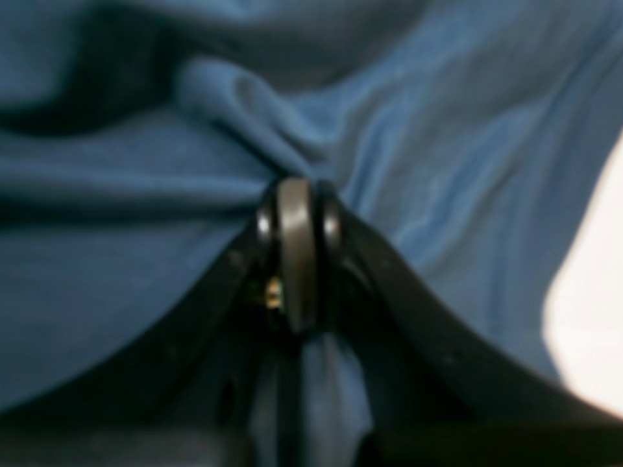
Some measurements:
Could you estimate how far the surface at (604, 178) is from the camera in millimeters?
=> 141
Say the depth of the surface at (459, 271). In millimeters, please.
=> 120
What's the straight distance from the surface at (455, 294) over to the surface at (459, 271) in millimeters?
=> 8
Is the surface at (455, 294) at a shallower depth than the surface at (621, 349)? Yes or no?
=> yes
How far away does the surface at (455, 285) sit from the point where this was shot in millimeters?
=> 119
